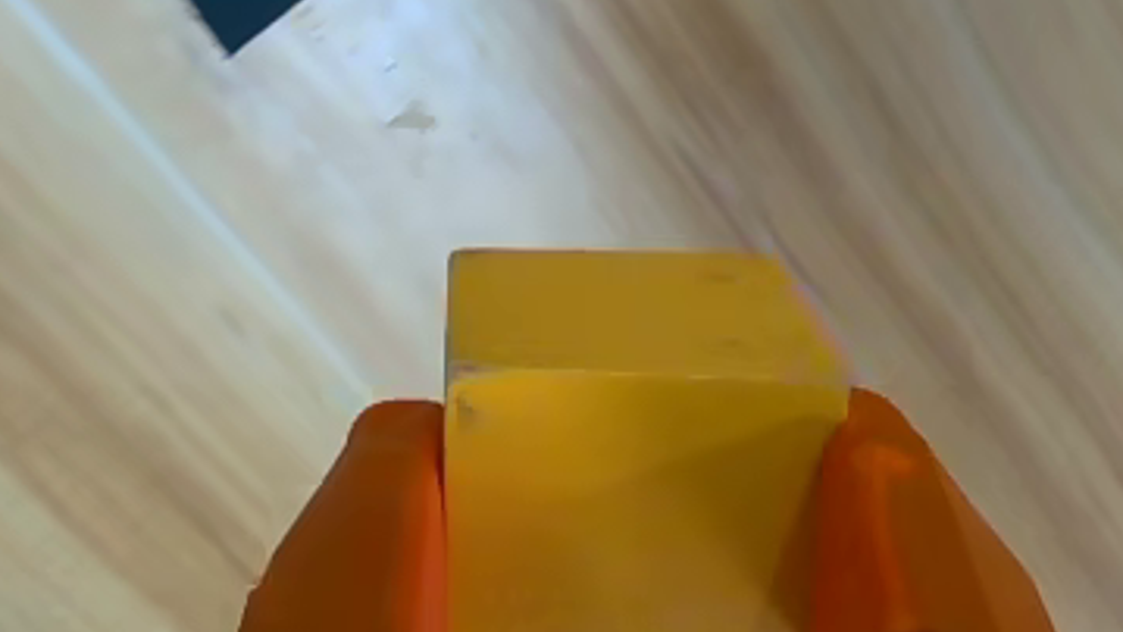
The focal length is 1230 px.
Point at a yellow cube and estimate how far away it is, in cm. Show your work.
Location: (645, 398)
Endpoints: (445, 469), (811, 469)
Size in pixels = 811 - 445 = 366 px
True size ≈ 3.8 cm
Distance = focal length * true size / size in pixels = 1230 * 3.8 / 366 = 12.8 cm
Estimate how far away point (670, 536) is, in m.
0.13
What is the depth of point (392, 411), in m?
0.14
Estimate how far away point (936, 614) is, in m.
0.10
